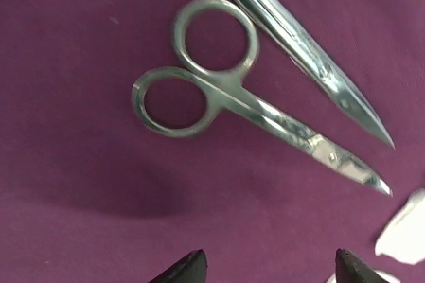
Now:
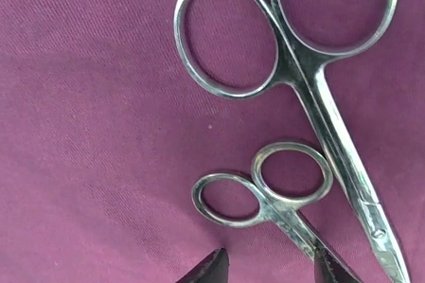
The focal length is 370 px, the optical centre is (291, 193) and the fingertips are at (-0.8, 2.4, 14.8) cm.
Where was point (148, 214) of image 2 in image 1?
[106, 158]
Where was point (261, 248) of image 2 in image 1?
[230, 148]
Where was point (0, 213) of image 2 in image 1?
out of view
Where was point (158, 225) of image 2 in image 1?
[121, 169]
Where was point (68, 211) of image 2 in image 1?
[27, 190]
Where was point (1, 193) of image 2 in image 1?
out of view
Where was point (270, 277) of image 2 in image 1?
[255, 180]
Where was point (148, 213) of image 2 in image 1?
[105, 157]
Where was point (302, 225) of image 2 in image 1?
[258, 103]
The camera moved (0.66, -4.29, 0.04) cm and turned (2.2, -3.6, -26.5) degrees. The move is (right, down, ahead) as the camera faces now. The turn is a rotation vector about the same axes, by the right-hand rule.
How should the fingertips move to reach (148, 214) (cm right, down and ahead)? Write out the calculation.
In image 1: (106, 158)
Lens distortion: small
Corrected for the turn = (106, 158) rotated by (-2.2, 3.6, 26.5) degrees = (165, 102)
Parallax in y = 102 − 214 = -112 px
Pixels from centre = 102 − 193 = -91 px
Depth = (focal length × move down − pixels from centre × move ahead) ÷ parallax = (370 × (-4.29) − (-91) × 0.04) ÷ (-112) = (-1587.3 − (-3.64)) ÷ (-112) = -1583.66 ÷ (-112) = 14.1 cm
Right of the camera = (x − centre x) × depth ÷ focal length = (148 − 291) × 14.1 ÷ 370 = -5.4 cm
Down from the camera = (y − centre y) × depth ÷ focal length = (214 − 193) × 14.1 ÷ 370 = 0.8 cm
Offset = (right, down, depth) − fingertips = (-5.4, 0.8, 14.1) − (-0.8, 2.4, 14.8) = (-4.6, -1.6, -0.7) cm
Between the fingers? maybe
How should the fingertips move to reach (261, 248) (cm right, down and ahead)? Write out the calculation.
In image 1: (230, 148)
Lens distortion: small
Corrected for the turn = (230, 148) rotated by (-2.2, 3.6, 26.5) degrees = (276, 145)
Parallax in y = 145 − 248 = -103 px
Pixels from centre = 145 − 193 = -48 px
Depth = (focal length × move down − pixels from centre × move ahead) ÷ parallax = (370 × (-4.29) − (-48) × 0.04) ÷ (-103) = (-1587.3 − (-1.92)) ÷ (-103) = -1585.38 ÷ (-103) = 15.4 cm
Right of the camera = (x − centre x) × depth ÷ focal length = (261 − 291) × 15.4 ÷ 370 = -1.2 cm
Down from the camera = (y − centre y) × depth ÷ focal length = (248 − 193) × 15.4 ÷ 370 = 2.3 cm
Offset = (right, down, depth) − fingertips = (-1.2, 2.3, 15.4) − (-0.8, 2.4, 14.8) = (-0.4, -0.1, 0.6) cm
Between the fingers? maybe
